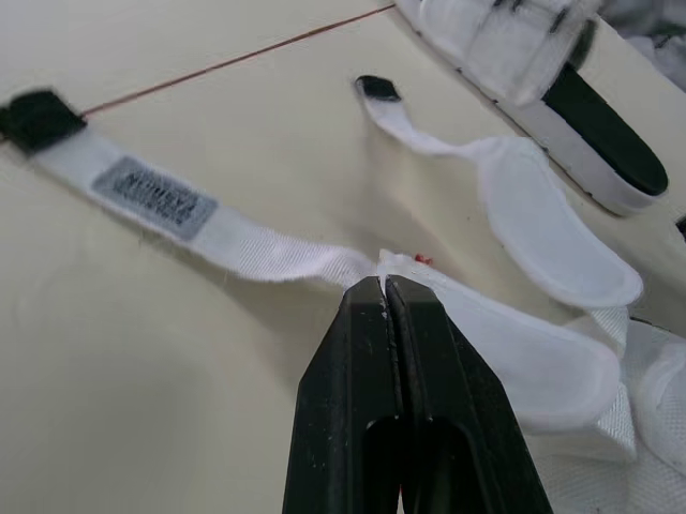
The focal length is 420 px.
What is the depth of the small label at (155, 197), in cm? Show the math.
Real span ≈ 3.9 cm
Opposite edges: (105, 172), (203, 222)
Span in pixels = √((203 - 105)² + (222 - 172)²) = 110 px
Distance = focal length · real span / span in pixels = 420 · 3.9 / 110 = 14.9 cm
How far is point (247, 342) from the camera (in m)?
0.137
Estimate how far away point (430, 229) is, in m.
0.205
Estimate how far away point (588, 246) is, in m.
0.173
